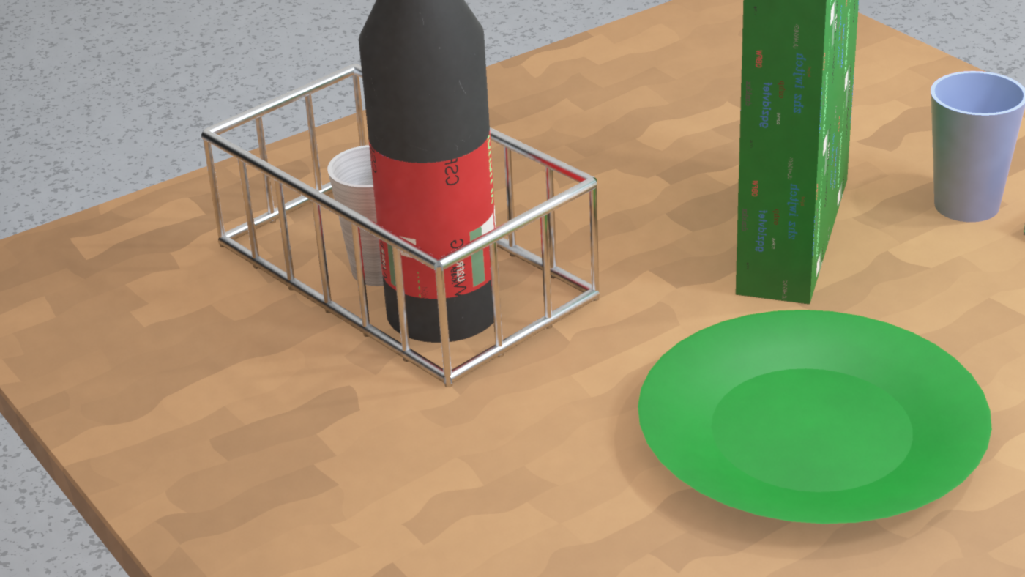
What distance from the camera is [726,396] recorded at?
1293mm

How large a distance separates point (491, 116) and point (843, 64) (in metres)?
0.381

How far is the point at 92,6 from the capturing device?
370.1 centimetres

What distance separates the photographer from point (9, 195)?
3079mm

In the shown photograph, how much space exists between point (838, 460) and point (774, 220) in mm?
213

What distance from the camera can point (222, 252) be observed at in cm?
149.0

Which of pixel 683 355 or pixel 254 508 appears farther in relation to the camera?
pixel 683 355

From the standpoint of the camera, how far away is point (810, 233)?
1.355 m

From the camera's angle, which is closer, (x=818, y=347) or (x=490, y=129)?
(x=818, y=347)

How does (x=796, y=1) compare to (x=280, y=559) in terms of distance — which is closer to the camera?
(x=280, y=559)

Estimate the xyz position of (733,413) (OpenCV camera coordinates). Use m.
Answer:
(0.154, 0.087, 1.276)

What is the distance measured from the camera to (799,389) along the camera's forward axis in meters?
1.296

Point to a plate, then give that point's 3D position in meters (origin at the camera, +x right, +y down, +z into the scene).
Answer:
(814, 417), at (0.210, 0.089, 1.269)

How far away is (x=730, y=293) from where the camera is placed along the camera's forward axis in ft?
4.616

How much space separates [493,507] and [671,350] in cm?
19.2

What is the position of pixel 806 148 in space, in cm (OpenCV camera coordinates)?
(21.2, -10.1, 131.7)

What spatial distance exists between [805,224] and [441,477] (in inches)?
13.27

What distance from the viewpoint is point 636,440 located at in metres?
1.263
